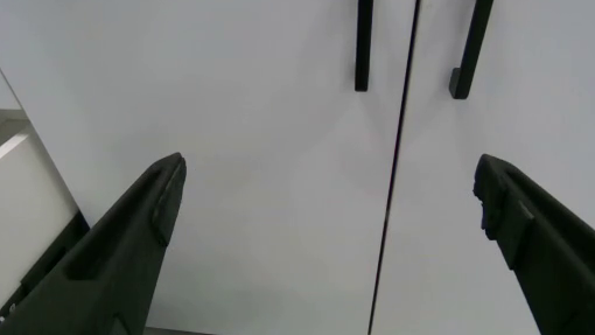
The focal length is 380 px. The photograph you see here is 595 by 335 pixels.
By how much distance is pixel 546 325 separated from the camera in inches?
3.44

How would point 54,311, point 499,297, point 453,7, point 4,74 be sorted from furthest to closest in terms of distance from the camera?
point 499,297, point 4,74, point 453,7, point 54,311

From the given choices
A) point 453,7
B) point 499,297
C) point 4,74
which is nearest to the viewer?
point 453,7

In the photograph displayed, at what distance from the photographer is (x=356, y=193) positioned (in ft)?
1.46

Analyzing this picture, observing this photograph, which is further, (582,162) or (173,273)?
(173,273)

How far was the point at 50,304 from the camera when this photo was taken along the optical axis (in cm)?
6.9

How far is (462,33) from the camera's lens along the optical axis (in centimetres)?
32.2

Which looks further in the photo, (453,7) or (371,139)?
(371,139)

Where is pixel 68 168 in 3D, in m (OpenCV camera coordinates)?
(-0.278, 0.001, 0.467)

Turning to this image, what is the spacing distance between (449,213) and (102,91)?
0.41m

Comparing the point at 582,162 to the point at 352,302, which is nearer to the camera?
the point at 582,162

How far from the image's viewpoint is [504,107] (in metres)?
0.36

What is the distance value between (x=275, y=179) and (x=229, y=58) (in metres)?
0.15

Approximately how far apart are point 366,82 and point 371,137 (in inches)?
3.02

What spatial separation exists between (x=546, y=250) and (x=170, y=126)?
382 millimetres

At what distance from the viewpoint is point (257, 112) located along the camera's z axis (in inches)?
15.30

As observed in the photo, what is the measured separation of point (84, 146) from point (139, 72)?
13.2 cm

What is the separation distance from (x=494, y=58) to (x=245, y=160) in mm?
265

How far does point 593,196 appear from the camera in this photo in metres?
0.41

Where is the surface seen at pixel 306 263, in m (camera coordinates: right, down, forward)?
(0.012, 0.134, 0.533)

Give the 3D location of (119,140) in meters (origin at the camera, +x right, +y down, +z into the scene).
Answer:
(-0.198, -0.030, 0.430)

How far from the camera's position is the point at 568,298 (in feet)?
0.26

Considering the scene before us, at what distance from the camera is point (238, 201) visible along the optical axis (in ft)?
1.55
